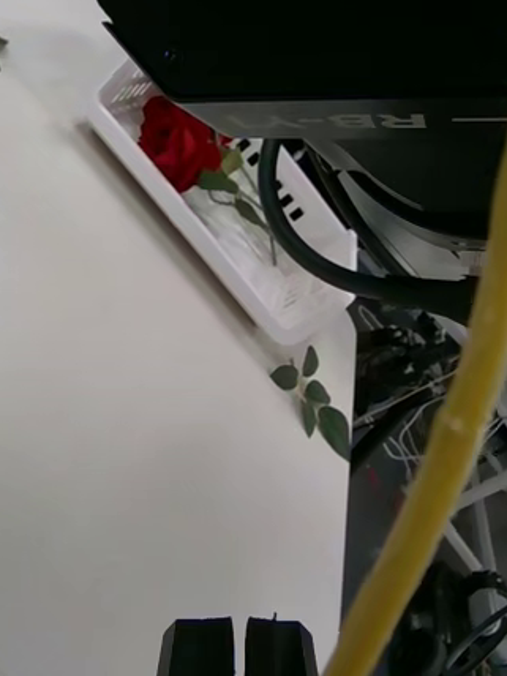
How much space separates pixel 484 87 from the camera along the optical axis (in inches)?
3.07

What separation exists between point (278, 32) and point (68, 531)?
334 mm

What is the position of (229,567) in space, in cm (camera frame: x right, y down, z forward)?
(-1.8, 17.0, 46.0)

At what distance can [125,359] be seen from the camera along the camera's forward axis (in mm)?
496

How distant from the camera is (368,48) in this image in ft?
0.268

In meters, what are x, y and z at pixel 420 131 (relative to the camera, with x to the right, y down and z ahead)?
(0.026, -0.032, 0.096)

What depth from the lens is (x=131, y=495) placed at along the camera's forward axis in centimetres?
41.9

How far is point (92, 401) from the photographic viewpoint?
437mm

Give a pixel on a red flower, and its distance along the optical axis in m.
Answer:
(180, 144), 0.736 m

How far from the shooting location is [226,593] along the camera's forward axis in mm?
442

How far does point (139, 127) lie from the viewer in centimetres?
76.9

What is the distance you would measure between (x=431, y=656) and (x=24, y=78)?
2.129m

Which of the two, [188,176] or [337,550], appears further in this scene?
[188,176]

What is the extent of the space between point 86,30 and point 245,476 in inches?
25.49

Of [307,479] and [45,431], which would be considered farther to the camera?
[307,479]

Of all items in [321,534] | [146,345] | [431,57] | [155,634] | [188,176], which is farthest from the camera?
[188,176]

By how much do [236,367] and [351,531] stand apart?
1.990 meters

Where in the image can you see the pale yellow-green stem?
(499, 345)

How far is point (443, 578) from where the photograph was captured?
8.036ft
